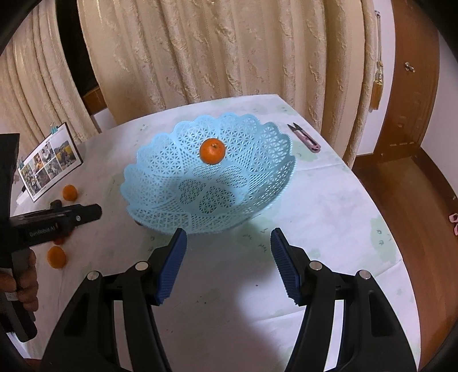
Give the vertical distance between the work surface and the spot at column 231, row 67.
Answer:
approximately 0.074 meters
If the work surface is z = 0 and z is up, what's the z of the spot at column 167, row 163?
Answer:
approximately 0.019 meters
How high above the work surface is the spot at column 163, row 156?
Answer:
approximately 0.028 meters
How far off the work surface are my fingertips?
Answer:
approximately 0.053 meters
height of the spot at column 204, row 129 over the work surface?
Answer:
approximately 0.035 meters
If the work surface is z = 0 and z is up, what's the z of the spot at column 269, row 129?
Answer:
approximately 0.047 meters
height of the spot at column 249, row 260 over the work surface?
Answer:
approximately 0.000 meters
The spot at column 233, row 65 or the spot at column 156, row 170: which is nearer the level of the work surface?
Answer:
the spot at column 156, row 170
